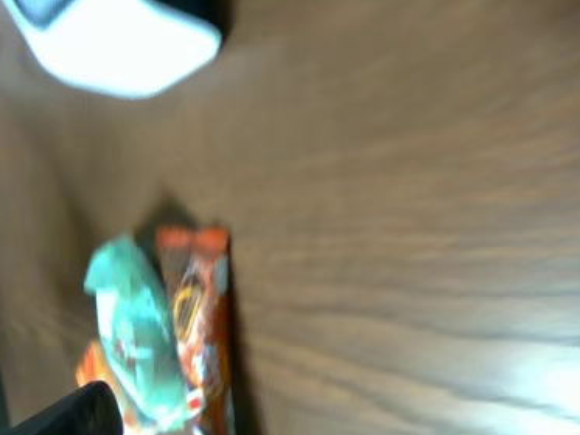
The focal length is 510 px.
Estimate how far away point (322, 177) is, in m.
0.233
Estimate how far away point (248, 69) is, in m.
0.252
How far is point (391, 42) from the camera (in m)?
0.201
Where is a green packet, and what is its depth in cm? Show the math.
Position in the image: (123, 283)
Opposite edges: (110, 241), (166, 429)
Size in the image = sqrt((166 - 110)^2 + (429 - 241)^2) = 196 px
Actual size ≈ 11.4 cm
Distance from the camera = focal length * actual size / size in the image = 510 * 11.4 / 196 = 29.7 cm
